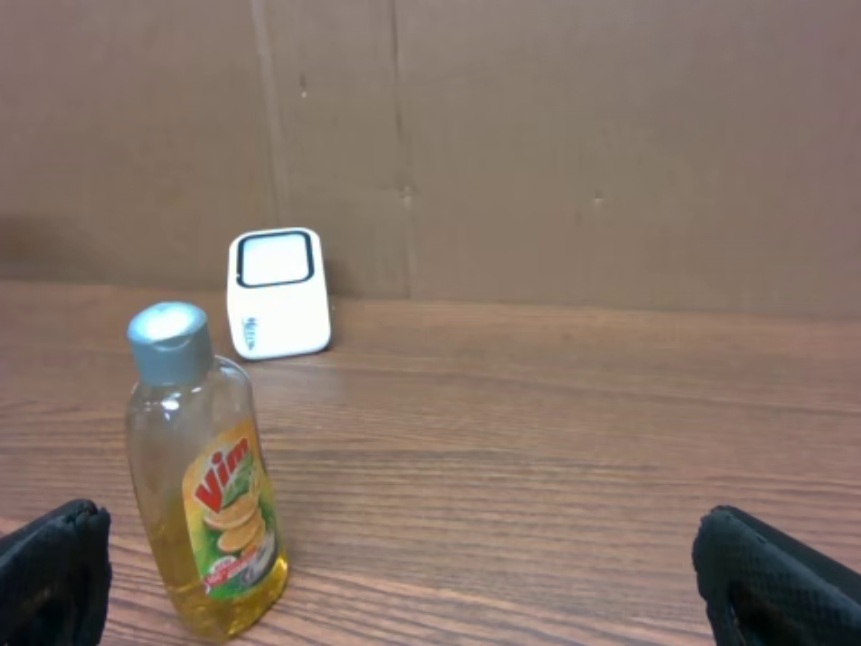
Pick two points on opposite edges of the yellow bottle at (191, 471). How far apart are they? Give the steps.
Actual size ≈ 5.3 cm
Edges: (135, 483), (260, 457)
Apparent size = √((260 − 135)² + (483 − 457)²) = 128 px
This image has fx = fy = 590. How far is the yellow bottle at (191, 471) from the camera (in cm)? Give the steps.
Distance from the camera = focal length × actual size / apparent size = 590 × 5.3 / 128 = 24.4 cm
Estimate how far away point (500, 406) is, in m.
0.459
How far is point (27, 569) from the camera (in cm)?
7.5
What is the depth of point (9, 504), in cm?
38.1
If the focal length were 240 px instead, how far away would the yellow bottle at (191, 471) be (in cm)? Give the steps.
Distance from the camera = focal length × actual size / apparent size = 240 × 5.3 / 128 = 9.9 cm
